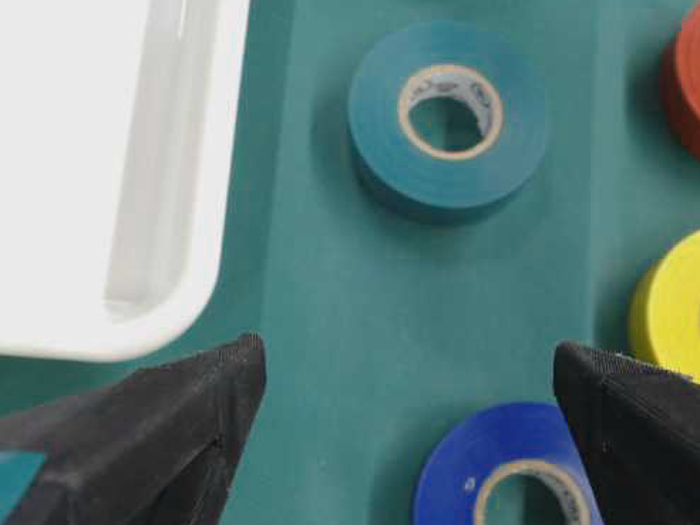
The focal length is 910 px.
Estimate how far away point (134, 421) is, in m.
0.112
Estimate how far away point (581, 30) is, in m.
0.353
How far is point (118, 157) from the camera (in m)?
0.317
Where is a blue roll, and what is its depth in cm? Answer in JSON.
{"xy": [451, 60], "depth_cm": 32.4}
